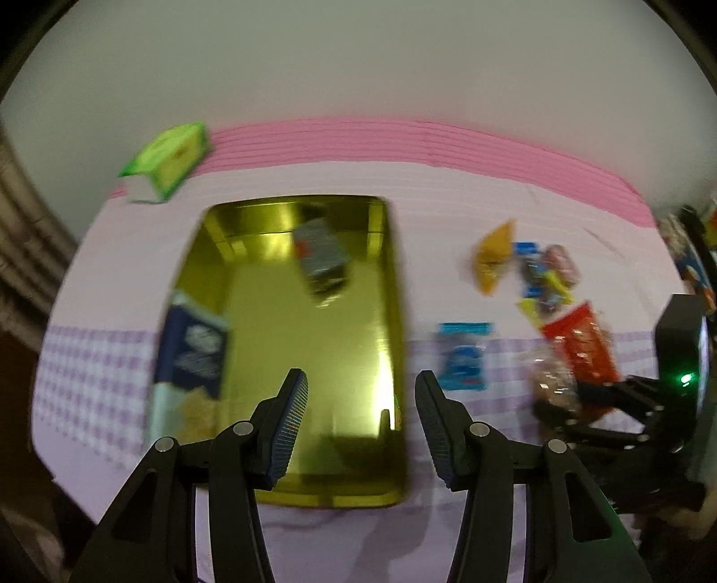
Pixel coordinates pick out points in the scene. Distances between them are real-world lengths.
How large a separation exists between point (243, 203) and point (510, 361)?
0.28 m

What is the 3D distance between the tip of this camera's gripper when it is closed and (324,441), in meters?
0.09

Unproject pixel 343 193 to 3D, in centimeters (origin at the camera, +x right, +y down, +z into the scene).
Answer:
(-2.0, -12.8, 30.4)

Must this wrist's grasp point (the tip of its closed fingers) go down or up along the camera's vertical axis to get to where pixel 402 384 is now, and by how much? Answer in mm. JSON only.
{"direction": "down", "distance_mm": 21}

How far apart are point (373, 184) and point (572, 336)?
0.913 feet

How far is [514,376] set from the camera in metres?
0.21

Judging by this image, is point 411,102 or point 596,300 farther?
point 411,102

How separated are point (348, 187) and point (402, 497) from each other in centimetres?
31.0

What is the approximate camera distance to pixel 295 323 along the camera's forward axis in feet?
0.75

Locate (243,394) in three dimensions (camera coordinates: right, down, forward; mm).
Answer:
(-93, 72, 197)

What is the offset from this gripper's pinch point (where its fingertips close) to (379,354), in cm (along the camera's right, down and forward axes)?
(1.6, 0.6, 8.6)

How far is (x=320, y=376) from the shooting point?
0.682 feet

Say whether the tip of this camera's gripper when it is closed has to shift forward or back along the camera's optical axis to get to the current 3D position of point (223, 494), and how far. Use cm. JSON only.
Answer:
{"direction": "back", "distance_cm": 8.2}

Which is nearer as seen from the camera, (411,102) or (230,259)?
(230,259)

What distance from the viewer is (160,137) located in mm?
291

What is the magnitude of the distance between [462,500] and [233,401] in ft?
0.64

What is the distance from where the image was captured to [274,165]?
0.33 metres

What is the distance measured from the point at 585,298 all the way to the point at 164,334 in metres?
0.42

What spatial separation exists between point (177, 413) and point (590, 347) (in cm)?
34.9

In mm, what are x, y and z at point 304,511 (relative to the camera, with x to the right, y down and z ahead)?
(-40, 150, 155)

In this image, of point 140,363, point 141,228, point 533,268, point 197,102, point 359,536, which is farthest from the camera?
point 197,102

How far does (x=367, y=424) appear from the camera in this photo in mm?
192

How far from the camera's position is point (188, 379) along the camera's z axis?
16.3 cm

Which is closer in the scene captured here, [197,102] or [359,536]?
[359,536]

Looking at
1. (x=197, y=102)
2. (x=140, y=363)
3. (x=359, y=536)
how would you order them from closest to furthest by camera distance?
(x=359, y=536) < (x=140, y=363) < (x=197, y=102)

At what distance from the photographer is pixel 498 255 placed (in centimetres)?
22.5

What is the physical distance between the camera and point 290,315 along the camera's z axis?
9.08 inches
